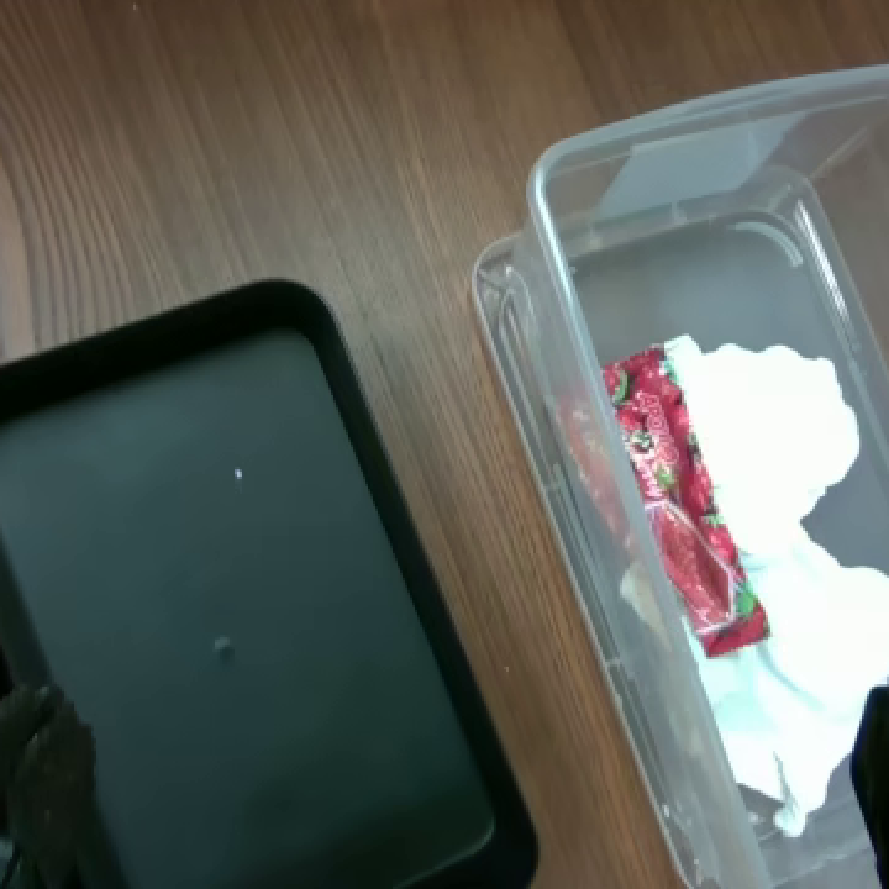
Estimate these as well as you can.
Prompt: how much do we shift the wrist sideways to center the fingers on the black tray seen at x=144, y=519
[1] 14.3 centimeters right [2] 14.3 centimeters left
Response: [2] 14.3 centimeters left

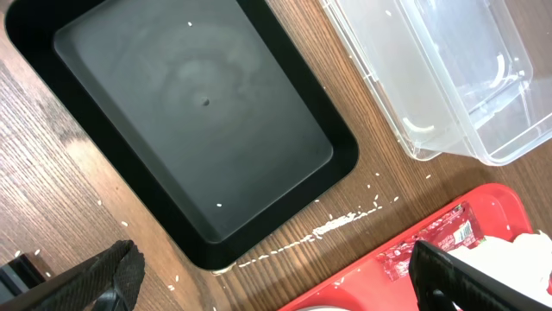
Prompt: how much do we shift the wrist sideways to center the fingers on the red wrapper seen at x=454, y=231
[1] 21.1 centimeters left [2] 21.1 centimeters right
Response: [2] 21.1 centimeters right

